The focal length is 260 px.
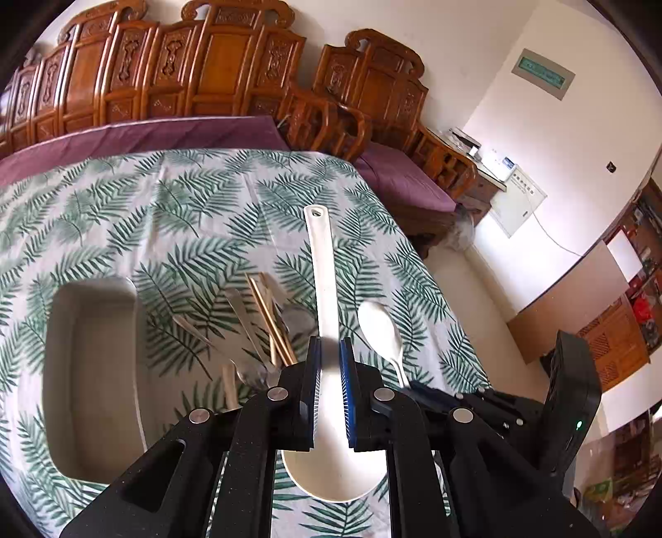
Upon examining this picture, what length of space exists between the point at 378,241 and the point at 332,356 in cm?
39.6

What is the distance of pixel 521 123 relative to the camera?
109.6 cm

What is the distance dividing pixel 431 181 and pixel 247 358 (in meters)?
1.23

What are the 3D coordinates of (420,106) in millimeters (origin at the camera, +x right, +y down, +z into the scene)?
(546, -1062, 1201)

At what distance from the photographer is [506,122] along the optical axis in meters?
1.19

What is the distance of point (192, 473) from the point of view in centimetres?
4.2

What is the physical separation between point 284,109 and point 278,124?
8.3 cm

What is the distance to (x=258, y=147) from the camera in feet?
2.55

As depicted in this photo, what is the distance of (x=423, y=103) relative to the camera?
3.901ft

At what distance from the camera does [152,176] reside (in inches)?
14.81

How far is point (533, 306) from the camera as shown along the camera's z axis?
122.7 centimetres

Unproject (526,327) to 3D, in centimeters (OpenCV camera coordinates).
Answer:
(126.5, 29.3, 127.3)

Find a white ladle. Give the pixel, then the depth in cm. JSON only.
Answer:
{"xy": [322, 289], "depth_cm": 12.4}

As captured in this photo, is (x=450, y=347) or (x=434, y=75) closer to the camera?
(x=450, y=347)

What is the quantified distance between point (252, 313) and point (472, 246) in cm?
178.1

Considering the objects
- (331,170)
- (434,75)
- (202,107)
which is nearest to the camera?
(331,170)

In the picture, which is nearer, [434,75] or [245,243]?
[245,243]

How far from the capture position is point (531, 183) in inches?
45.18
